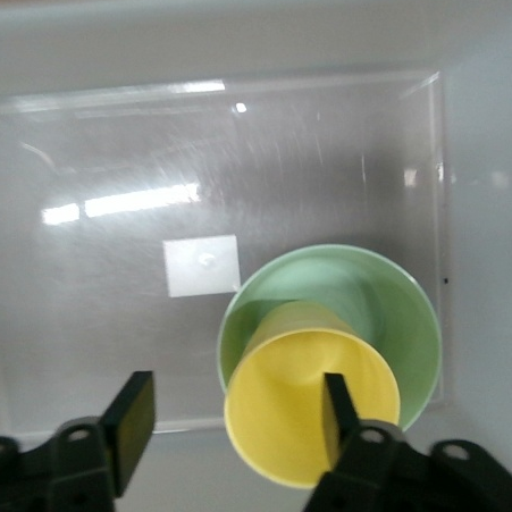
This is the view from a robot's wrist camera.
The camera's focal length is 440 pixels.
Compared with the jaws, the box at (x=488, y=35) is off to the right.
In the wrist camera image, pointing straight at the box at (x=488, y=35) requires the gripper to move up.
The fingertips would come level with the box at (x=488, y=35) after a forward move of six centimetres.
